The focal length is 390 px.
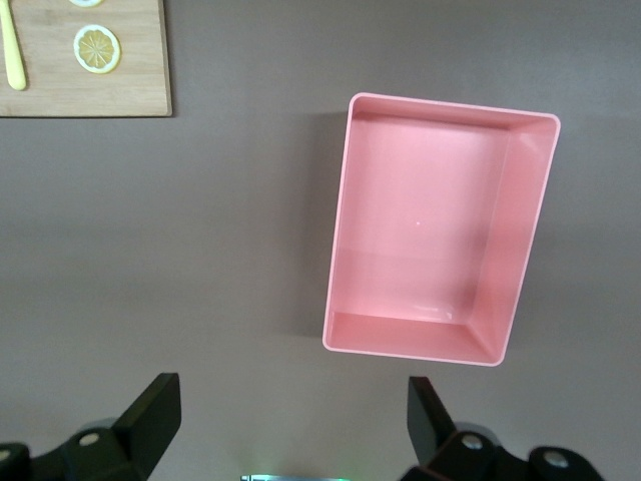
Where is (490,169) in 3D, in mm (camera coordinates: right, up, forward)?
(238, 103, 548)

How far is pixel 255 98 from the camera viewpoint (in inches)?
20.97

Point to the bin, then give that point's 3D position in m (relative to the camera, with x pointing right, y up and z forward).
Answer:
[522,241], at (0.251, 0.001, 0.485)

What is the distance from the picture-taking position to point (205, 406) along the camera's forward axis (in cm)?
65.0

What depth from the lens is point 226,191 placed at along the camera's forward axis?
0.564m

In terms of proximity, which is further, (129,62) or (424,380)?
(129,62)

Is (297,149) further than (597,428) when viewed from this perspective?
No

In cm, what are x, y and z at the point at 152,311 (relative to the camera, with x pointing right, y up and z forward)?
(-27.0, -10.9, 61.1)

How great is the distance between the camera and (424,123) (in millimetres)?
535

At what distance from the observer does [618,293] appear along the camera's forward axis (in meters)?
0.588

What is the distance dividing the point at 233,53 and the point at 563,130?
465 mm

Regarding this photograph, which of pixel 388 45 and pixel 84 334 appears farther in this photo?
pixel 84 334

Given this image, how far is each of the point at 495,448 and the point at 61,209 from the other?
652 millimetres

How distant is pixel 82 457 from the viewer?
97 millimetres

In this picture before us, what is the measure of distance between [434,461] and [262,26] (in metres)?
0.547

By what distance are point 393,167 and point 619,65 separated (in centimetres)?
32.5

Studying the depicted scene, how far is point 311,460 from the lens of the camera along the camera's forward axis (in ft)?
2.209

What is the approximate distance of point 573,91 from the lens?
521mm
